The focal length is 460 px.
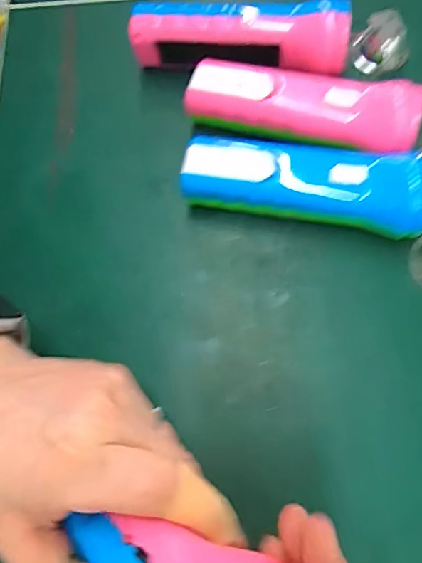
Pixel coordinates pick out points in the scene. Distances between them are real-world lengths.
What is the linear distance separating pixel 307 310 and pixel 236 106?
0.147 metres

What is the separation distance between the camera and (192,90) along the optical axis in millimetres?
315

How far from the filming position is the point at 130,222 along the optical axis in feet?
1.074

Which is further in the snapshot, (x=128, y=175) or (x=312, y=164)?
(x=128, y=175)

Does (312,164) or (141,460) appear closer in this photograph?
(141,460)

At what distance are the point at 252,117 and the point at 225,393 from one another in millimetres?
183

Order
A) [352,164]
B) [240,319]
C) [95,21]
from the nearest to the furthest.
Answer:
[352,164] < [240,319] < [95,21]

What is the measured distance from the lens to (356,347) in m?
0.287

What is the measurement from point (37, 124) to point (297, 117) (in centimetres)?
19.9

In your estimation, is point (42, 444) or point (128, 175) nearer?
point (42, 444)

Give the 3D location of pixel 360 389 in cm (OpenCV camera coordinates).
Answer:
(9.1, 6.5, 28.2)

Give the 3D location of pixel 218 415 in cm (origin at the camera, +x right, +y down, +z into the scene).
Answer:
(0.5, 8.0, 29.2)

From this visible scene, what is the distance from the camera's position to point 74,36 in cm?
38.3

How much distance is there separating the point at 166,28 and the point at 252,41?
0.063 meters

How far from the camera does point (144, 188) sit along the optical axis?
0.332m

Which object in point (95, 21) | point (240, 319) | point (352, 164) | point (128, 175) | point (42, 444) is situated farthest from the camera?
point (95, 21)

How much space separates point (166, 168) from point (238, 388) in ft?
0.521

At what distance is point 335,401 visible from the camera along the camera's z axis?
11.18 inches

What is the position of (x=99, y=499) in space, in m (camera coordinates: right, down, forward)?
(-0.040, 0.079, 0.181)

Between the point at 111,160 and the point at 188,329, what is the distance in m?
0.136

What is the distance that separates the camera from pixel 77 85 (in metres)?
0.369

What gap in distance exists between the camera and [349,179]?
0.900 ft

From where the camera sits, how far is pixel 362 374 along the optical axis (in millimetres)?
283
